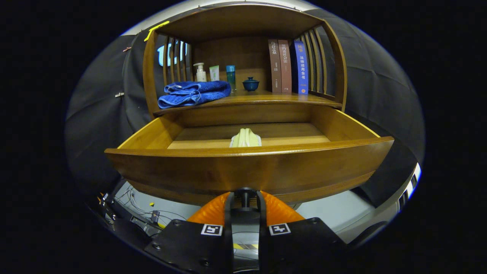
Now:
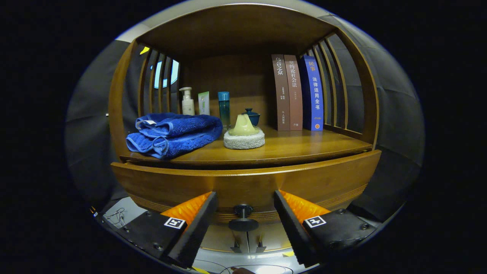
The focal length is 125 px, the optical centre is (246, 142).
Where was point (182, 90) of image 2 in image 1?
[196, 65]
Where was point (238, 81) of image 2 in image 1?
[242, 57]
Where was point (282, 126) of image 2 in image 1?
[275, 89]
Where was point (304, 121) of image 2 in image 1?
[293, 87]
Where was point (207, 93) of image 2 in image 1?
[217, 66]
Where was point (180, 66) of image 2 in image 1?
[191, 47]
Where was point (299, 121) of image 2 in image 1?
[289, 87]
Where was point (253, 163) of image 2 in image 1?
[251, 102]
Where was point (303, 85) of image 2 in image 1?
[292, 61]
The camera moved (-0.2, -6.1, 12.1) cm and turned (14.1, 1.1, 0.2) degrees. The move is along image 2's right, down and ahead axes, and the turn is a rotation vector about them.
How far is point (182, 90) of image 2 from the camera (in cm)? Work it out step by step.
Match in image 1: (196, 65)
Lens distortion: too large to triangulate
Estimated depth: about 35.5 cm
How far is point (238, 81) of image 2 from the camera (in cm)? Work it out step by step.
Match in image 1: (242, 57)
Lens distortion: too large to triangulate
Estimated depth: about 43.3 cm
